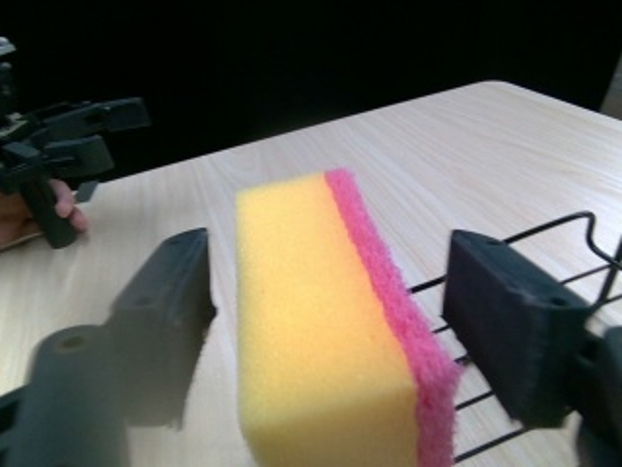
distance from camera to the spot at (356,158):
42.5cm.
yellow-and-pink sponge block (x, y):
(327,329)
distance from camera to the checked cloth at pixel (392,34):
Checked cloth not visible.
